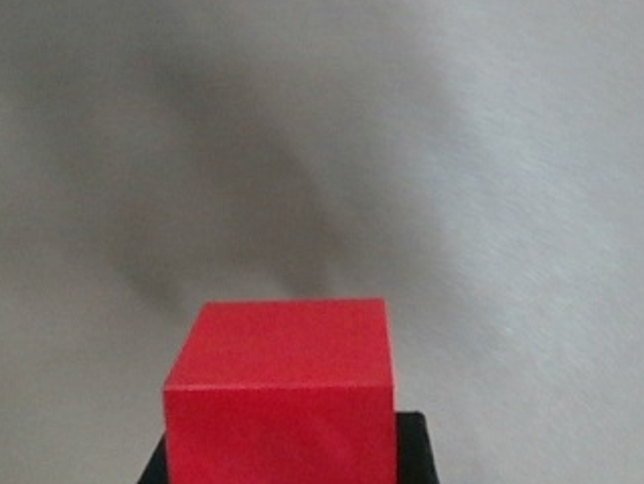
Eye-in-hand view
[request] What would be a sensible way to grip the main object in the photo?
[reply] Squeeze two opposite flat sides
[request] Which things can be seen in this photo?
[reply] A red block, black parts on either side of it, and a plain greyish surface with a shadow.
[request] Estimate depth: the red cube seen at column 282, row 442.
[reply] 0.130 meters.
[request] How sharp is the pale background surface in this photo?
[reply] Soft and blurry
